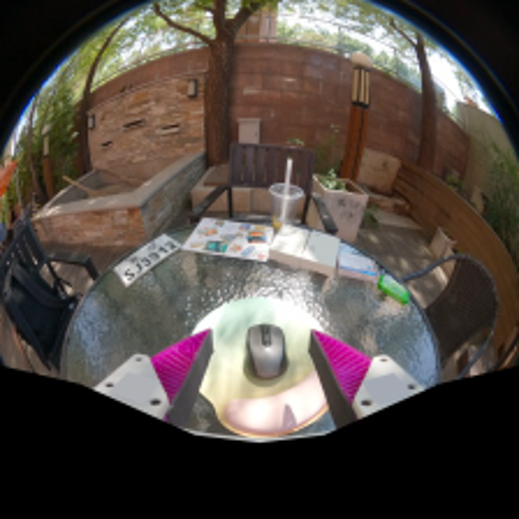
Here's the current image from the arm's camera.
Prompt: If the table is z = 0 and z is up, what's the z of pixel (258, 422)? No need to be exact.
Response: 2 centimetres.

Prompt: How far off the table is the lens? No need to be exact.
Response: 30 centimetres.

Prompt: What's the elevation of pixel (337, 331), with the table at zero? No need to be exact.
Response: 0 centimetres.

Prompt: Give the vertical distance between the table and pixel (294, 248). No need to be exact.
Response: 3 centimetres.

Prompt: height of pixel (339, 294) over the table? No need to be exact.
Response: 0 centimetres.

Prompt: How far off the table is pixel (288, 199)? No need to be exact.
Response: 10 centimetres.

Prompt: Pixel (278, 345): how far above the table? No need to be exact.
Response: 4 centimetres.

